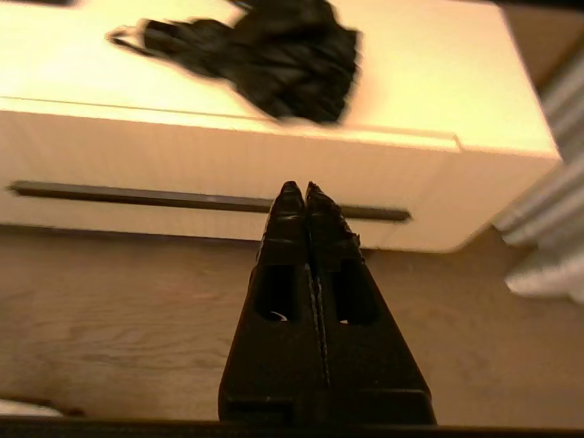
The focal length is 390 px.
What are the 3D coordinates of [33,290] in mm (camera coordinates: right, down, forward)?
(-574, 159, 823)

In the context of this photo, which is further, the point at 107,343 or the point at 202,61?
the point at 107,343

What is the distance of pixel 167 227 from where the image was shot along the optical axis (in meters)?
0.736

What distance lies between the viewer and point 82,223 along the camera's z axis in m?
0.728

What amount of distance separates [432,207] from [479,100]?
0.171 metres

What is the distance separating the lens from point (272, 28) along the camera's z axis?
43.4 cm

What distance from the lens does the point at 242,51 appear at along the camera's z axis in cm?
47.0

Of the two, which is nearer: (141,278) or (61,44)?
(61,44)

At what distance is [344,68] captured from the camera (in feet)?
1.466

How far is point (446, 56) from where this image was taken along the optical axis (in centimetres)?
61.4

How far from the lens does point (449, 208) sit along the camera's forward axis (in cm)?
64.7

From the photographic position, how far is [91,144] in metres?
0.524

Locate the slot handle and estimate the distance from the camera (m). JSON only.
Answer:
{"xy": [137, 196], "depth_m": 0.612}

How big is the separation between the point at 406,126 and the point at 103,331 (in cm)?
71.5

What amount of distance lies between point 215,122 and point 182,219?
25.5 cm

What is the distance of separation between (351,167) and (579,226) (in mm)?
592

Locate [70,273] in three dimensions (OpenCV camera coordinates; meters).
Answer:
(-0.504, 0.124, 0.852)
